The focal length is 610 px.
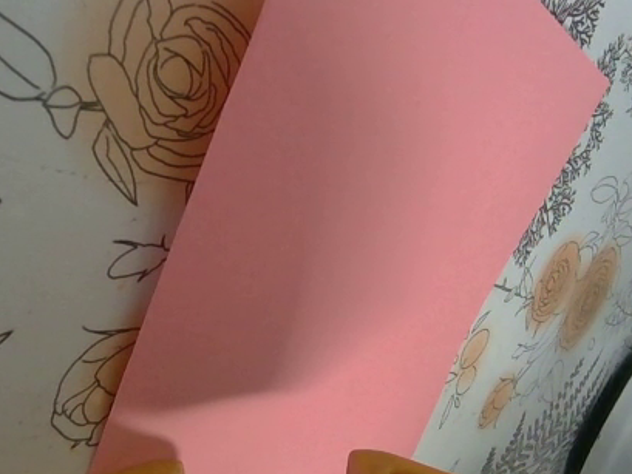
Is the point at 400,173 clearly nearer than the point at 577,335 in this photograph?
Yes

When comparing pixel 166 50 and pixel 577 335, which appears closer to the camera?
pixel 166 50

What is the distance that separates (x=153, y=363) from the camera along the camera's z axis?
0.257ft

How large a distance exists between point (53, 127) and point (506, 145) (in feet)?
0.308

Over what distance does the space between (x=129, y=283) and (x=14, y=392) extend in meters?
0.018

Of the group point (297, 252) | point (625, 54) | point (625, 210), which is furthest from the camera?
point (625, 210)

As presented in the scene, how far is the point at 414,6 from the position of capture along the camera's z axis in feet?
0.295

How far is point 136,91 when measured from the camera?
0.208ft

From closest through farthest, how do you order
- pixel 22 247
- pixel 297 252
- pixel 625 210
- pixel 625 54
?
pixel 22 247 < pixel 297 252 < pixel 625 54 < pixel 625 210

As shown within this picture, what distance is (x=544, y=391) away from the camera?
0.225 metres

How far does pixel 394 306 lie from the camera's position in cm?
11.8

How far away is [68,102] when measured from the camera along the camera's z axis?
0.191 ft

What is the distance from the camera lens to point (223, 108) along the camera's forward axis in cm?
7.2

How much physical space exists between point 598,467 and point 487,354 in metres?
0.163

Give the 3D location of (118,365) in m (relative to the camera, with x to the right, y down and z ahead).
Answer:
(-0.025, 0.016, 0.075)

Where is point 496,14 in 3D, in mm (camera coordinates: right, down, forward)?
(30, -37, 106)

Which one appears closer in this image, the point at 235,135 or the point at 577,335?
the point at 235,135

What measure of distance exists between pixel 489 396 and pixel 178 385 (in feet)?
0.405

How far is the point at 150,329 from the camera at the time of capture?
2.99 inches

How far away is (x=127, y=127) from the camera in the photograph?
64mm

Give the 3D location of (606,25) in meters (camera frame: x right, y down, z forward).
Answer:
(0.065, -0.047, 0.145)

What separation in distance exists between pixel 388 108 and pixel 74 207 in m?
0.051

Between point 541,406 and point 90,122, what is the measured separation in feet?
0.694
